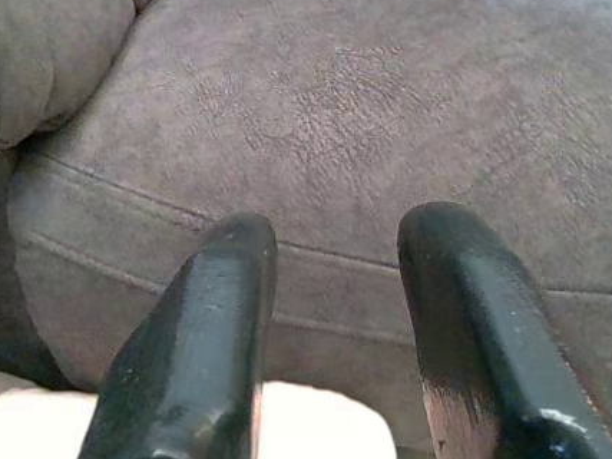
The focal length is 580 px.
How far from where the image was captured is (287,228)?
0.881 feet

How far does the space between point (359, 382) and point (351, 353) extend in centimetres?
2.2

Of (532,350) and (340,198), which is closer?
(532,350)

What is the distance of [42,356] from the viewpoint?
1.195ft

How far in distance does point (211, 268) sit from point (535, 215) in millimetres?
223

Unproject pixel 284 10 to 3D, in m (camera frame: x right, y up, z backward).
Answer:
(-0.013, 0.126, -0.323)

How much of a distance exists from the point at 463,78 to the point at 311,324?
0.473 feet

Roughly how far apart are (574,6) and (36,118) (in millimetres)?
294

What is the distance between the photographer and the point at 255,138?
10.83 inches

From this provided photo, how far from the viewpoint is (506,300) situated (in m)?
0.069

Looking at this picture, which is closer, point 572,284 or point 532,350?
point 532,350

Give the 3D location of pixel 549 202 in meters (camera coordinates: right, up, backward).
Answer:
(0.110, 0.013, -0.265)

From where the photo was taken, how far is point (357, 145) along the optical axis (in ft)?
0.893

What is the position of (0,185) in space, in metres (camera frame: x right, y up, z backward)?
(-0.154, 0.022, -0.284)

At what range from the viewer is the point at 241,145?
27.4 cm

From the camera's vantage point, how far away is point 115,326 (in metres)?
0.301

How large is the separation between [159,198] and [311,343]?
4.08 inches

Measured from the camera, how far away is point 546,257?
26.6cm

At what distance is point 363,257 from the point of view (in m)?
0.269

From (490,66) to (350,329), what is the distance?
15.0 centimetres
